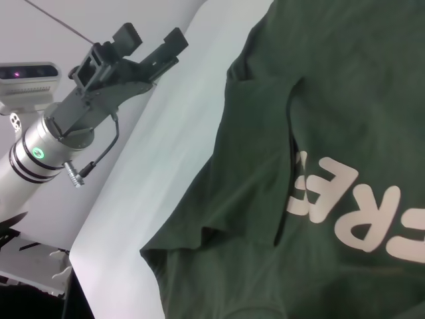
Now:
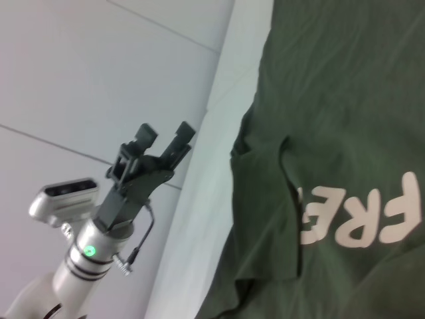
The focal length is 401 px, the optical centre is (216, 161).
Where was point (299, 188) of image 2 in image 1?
[304, 152]
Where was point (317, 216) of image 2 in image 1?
[319, 195]
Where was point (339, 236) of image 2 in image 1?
[338, 226]
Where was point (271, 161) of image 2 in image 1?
[276, 102]
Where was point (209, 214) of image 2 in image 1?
[185, 129]
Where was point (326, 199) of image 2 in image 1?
[333, 176]
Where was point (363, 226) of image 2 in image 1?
[370, 226]
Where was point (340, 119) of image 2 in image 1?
[375, 83]
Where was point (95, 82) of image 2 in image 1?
out of view
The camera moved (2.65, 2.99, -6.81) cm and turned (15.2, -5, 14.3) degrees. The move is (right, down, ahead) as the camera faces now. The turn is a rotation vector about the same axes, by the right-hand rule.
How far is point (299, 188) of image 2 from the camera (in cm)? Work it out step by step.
In image 1: (304, 152)
Lens distortion: small
Corrected for the turn = (304, 152) rotated by (-15.2, 5, -14.3) degrees = (352, 233)
Disparity in x = 352 - 299 = 53 px
Pixels from centre = 352 - 216 = 136 px
Depth = (focal length * move right - pixels from centre * move ahead) / disparity = (401 * 2.65 - 136 * (-6.81)) / 53 = (1062.65 - (-926.16)) / 53 = 1988.81 / 53 = 37.5 cm
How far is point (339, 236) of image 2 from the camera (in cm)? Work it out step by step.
In image 1: (338, 226)
Lens distortion: small
Corrected for the turn = (338, 226) rotated by (-15.2, 5, -14.3) degrees = (416, 304)
Disparity in x = 416 - 339 = 77 px
Pixels from centre = 416 - 216 = 200 px
Depth = (focal length * move right - pixels from centre * move ahead) / disparity = (401 * 2.65 - 200 * (-6.81)) / 77 = (1062.65 - (-1362)) / 77 = 2424.65 / 77 = 31.5 cm
